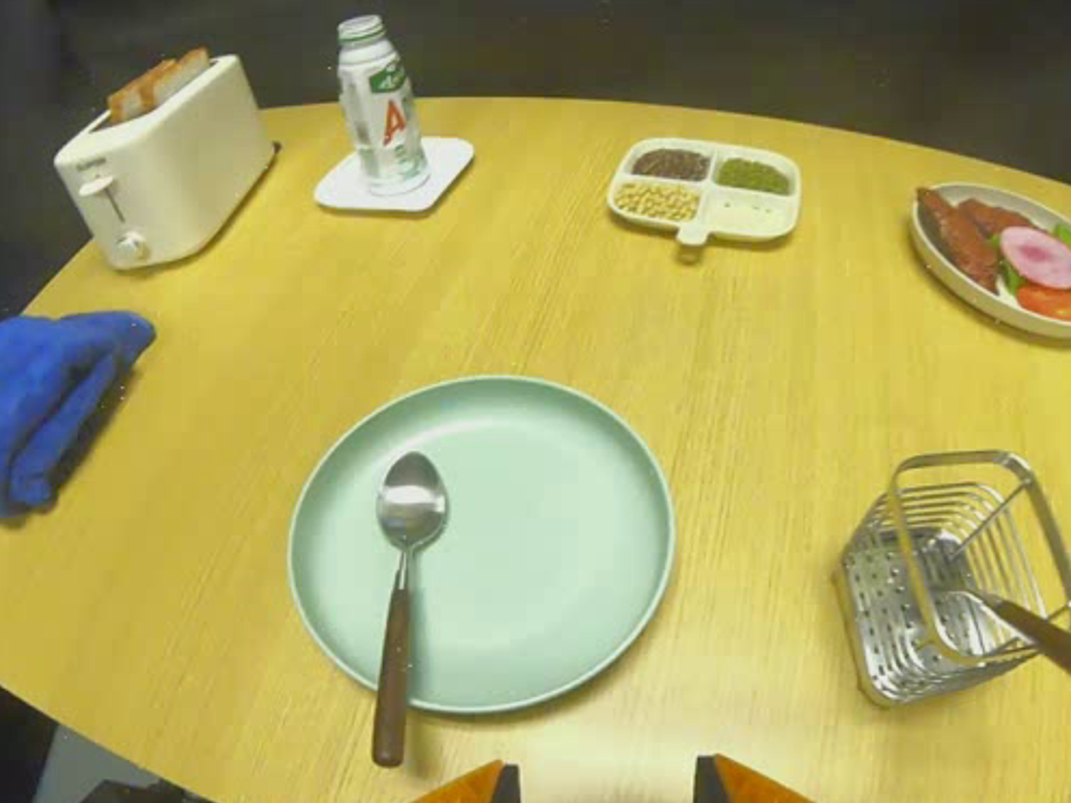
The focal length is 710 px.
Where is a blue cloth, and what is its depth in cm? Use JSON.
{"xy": [46, 365], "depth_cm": 38.0}
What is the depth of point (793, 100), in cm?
63.6
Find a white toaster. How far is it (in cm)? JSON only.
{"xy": [160, 171], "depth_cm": 46.0}
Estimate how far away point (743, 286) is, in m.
0.495
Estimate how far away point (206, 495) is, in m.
0.403
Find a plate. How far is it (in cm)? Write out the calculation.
Pixel: (545, 566)
Edges: (290, 545), (672, 545)
Span in the image = 672 - 290 = 382 px
True span ≈ 20.4 cm
Depth = focal length · true span / span in the image = 710 · 20.4 / 382 = 37.9 cm
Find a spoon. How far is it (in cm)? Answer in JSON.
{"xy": [411, 495], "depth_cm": 37.6}
